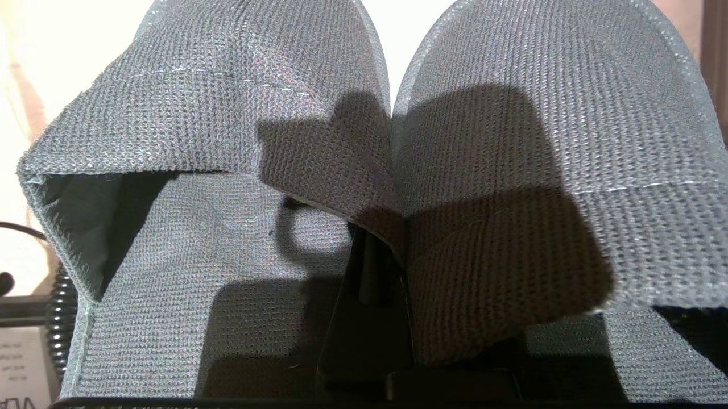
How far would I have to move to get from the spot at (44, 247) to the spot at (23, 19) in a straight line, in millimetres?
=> 318 mm or so.
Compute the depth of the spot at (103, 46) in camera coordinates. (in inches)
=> Roughly 19.7 in from the viewpoint.
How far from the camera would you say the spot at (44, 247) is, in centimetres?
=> 54.1 cm or so.
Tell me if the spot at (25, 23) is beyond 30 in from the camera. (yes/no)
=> No
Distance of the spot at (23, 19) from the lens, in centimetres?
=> I'd say 49.5 cm.
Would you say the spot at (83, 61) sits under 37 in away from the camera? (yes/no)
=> Yes
